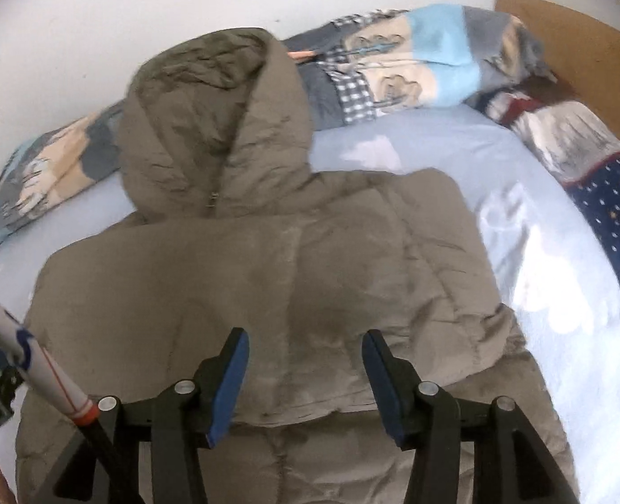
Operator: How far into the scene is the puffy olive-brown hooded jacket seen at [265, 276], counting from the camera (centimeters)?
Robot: 17.5
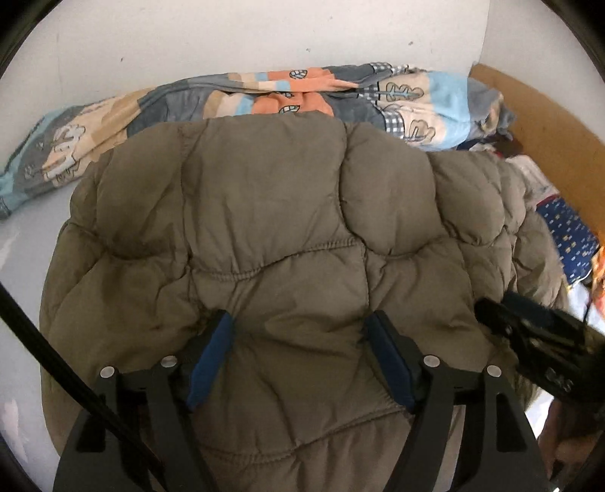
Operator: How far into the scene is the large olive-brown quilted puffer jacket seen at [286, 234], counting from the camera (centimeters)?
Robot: 11.9
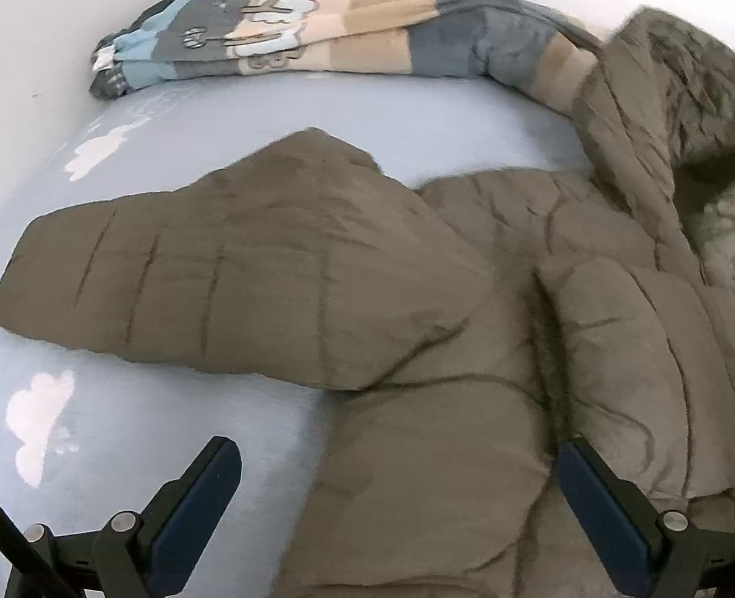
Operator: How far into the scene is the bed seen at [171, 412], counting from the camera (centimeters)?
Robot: 20.4
